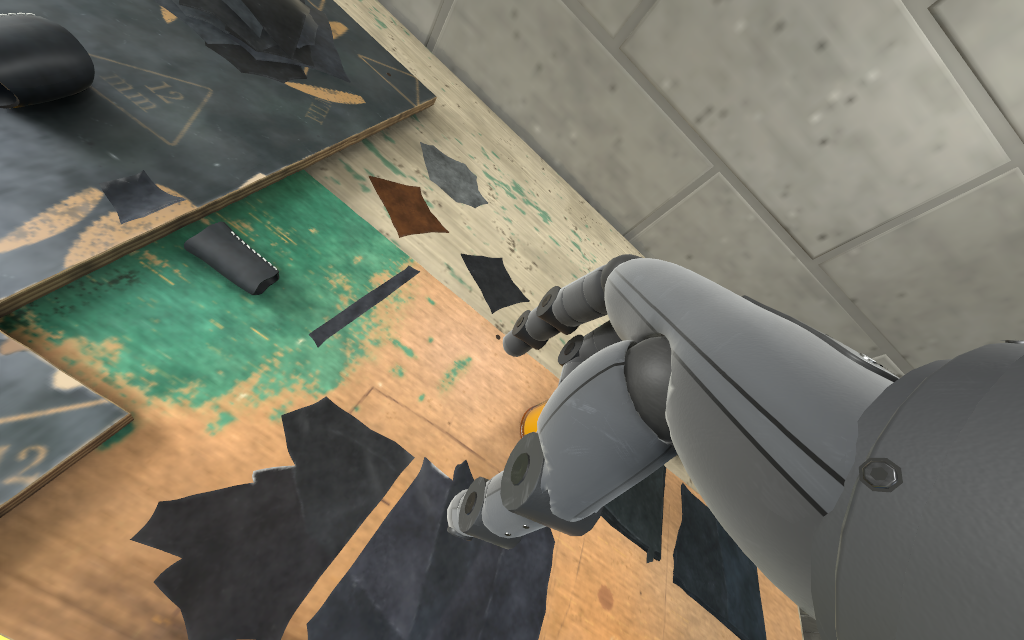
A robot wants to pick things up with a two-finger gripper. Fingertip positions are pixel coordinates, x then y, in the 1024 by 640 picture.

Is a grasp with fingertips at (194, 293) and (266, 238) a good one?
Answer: Yes

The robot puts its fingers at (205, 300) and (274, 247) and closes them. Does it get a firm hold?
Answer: Yes

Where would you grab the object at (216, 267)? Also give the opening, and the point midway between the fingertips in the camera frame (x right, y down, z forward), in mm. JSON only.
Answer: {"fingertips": [[204, 285], [262, 248]], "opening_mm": 47, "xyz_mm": [-190, -37, 255]}

